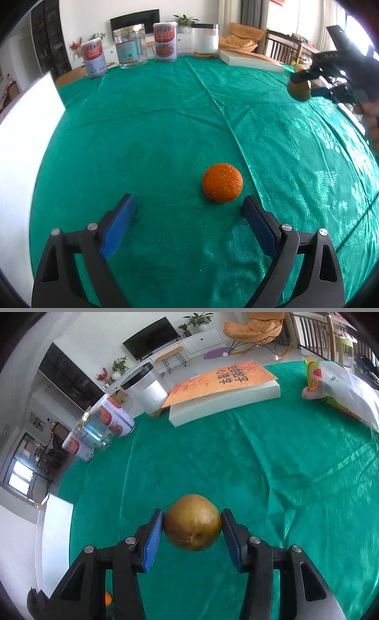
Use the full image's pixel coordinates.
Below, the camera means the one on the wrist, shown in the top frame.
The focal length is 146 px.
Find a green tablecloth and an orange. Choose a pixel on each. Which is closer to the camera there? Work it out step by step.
Green tablecloth: at (166, 118), depth ≈ 17.9 cm
Orange: at (222, 182), depth ≈ 10.2 cm
Compare the depths: 10.2 < 17.9
Closer to the camera: orange
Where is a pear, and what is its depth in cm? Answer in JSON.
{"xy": [299, 91], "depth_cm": 16.2}
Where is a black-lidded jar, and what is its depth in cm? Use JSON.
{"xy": [205, 41], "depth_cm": 31.5}
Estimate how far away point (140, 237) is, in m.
0.097
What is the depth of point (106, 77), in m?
0.297
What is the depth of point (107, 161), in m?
0.141
